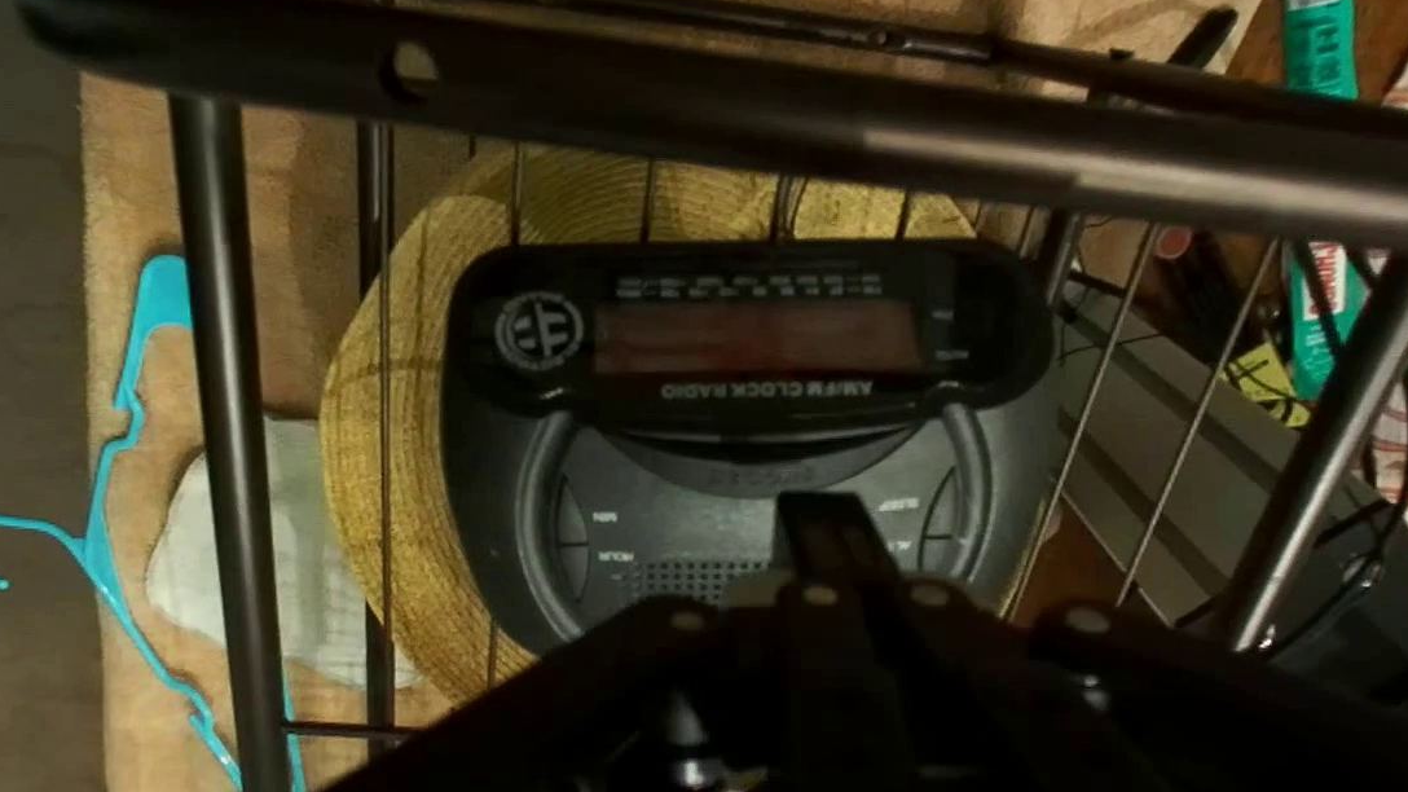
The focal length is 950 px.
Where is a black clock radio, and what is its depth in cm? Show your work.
Position in the image: (683, 378)
Endpoints: (444, 454), (1054, 414)
Size in the image = sqrt((1054 - 444)^2 + (454 - 414)^2) = 611 px
Physical size ≈ 13.3 cm
Depth = focal length * physical size / size in the image = 950 * 13.3 / 611 = 20.7 cm
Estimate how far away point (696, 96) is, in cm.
12.7
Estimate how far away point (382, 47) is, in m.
0.122
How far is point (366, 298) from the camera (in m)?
0.379
